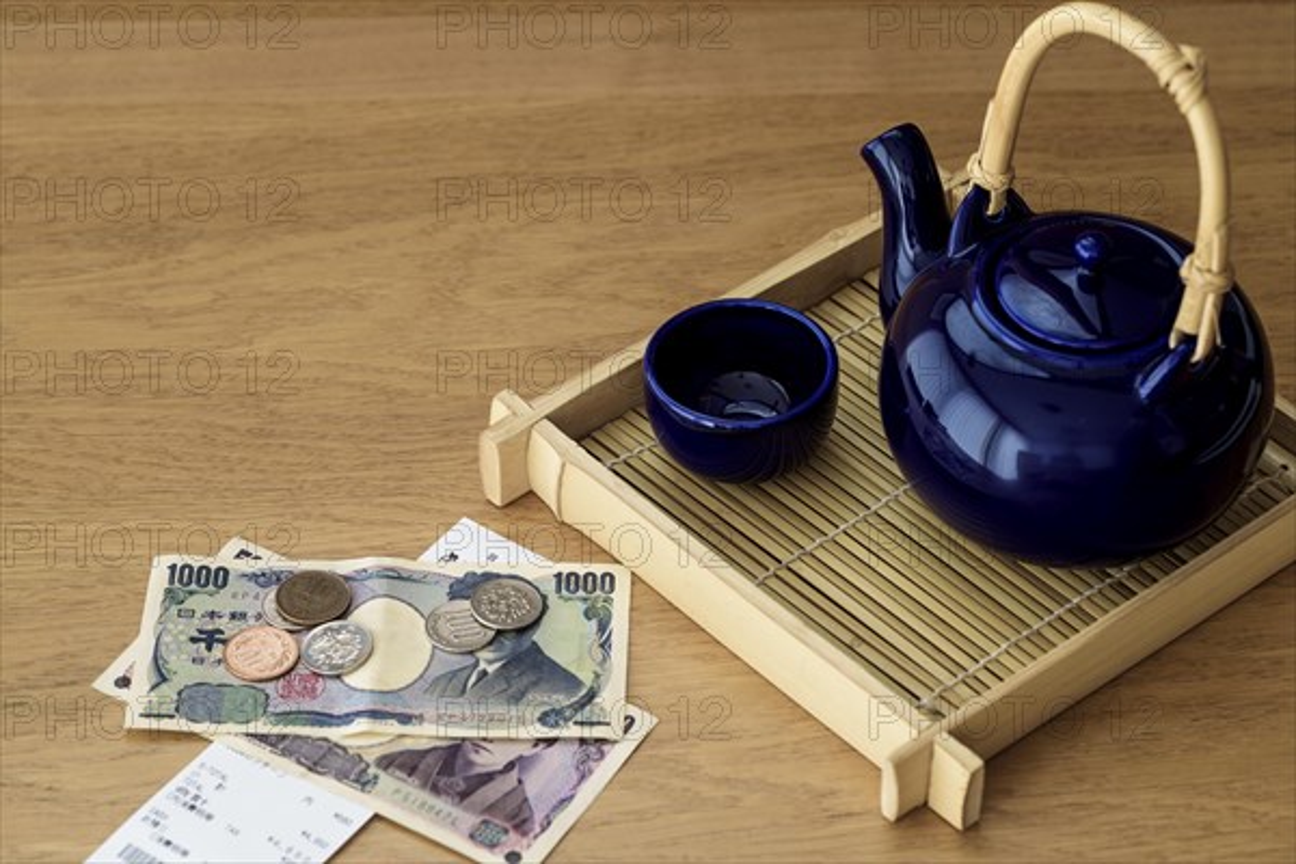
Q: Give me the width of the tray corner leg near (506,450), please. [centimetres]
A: Close to 1.6 cm.
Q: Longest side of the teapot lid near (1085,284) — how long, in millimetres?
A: I make the teapot lid near (1085,284) about 63 mm.
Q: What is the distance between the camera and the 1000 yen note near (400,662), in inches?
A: Around 41.9 in.
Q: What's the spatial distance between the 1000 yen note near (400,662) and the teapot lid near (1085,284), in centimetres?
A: Looks like 25.7 cm.
